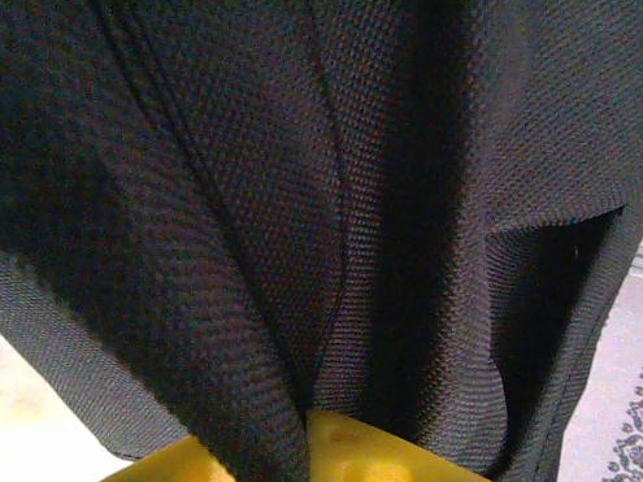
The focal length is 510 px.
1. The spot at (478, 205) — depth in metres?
Depth: 0.082 metres.
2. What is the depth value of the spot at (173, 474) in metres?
Looks like 0.066 metres.
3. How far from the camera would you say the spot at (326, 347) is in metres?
The camera is 0.087 metres from the spot at (326, 347).
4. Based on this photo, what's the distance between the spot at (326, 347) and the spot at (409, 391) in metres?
~0.017 metres
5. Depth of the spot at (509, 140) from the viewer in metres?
0.090 metres.
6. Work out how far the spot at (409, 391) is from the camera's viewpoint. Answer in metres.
The camera is 0.091 metres from the spot at (409, 391).
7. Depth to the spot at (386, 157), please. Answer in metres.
About 0.083 metres.
